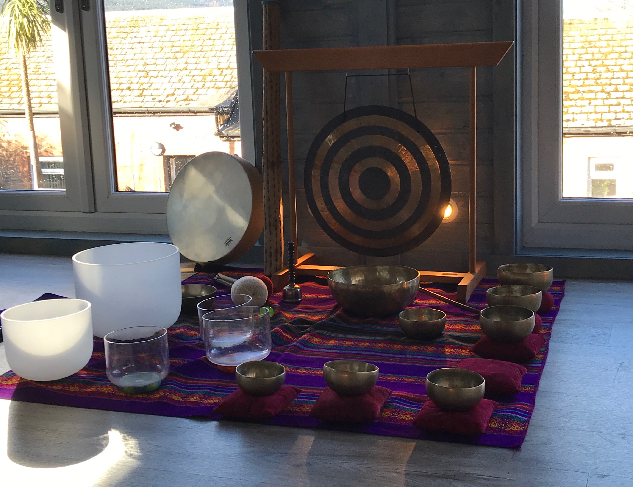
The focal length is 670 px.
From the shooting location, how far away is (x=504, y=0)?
2.16m

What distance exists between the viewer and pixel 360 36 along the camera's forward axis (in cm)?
233

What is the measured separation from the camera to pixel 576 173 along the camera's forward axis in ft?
7.82

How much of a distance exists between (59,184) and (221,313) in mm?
1829

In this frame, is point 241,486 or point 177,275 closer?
point 241,486

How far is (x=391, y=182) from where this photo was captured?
220 cm

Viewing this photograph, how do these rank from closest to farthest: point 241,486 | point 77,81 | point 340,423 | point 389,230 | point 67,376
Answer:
point 241,486, point 340,423, point 67,376, point 389,230, point 77,81

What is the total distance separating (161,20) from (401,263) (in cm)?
143

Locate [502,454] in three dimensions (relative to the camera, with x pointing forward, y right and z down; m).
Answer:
(1.11, 0.31, 0.35)

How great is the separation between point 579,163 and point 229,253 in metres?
1.29

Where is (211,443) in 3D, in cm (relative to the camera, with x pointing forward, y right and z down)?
(119, -19, 36)

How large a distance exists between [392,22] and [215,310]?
1.29 meters

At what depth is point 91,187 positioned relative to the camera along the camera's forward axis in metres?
2.93

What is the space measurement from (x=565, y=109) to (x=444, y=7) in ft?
1.86

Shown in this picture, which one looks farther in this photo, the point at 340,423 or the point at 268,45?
the point at 268,45

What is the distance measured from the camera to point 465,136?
7.52ft

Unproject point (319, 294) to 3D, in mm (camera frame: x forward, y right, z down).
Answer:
(2137, 10, 165)

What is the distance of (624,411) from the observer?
1.26 meters

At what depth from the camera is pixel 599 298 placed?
2008 millimetres

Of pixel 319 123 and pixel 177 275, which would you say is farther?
pixel 319 123

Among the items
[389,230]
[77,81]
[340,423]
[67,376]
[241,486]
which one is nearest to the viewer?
[241,486]

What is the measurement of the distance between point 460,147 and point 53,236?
1762mm

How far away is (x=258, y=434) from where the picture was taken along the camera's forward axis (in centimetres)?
122
